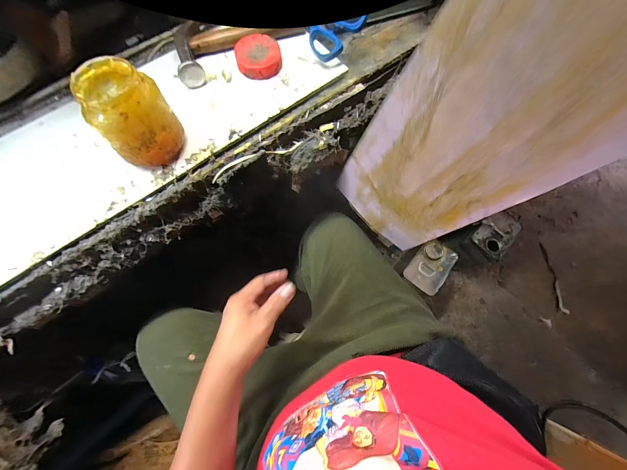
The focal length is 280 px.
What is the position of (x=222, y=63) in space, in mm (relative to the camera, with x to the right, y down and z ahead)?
(-136, -256, 424)

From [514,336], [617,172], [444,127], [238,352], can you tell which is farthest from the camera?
[617,172]

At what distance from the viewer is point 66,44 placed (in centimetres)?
41.0

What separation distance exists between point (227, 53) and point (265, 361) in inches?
18.84

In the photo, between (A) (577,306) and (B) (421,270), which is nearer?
(B) (421,270)

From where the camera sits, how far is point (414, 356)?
1.331 feet

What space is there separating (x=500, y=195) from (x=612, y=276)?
1204 millimetres

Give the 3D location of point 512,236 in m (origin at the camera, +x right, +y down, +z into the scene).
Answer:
(0.584, 0.005, 0.835)

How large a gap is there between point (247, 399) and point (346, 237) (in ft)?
1.009

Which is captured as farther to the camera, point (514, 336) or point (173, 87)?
point (514, 336)

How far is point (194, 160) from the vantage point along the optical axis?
368 millimetres

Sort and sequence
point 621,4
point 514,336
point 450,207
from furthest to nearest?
1. point 514,336
2. point 450,207
3. point 621,4

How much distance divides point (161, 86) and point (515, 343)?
3.930 feet

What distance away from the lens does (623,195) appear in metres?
1.086

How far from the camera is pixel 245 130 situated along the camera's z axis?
1.272 ft

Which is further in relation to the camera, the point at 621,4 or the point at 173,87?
the point at 173,87

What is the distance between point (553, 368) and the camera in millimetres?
931

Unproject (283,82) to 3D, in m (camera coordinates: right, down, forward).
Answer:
(-0.043, -0.222, 0.414)

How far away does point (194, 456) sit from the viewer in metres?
0.295

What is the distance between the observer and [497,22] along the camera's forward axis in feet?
0.666

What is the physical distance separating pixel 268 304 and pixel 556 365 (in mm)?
1081

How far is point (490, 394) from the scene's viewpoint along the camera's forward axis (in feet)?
1.163

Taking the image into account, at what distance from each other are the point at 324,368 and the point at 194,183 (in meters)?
0.313
